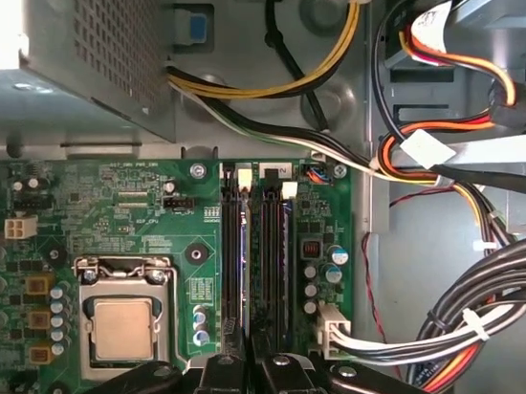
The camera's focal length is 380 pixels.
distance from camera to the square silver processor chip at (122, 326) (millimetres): 194
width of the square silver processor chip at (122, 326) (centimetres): 3.1
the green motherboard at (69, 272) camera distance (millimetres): 198
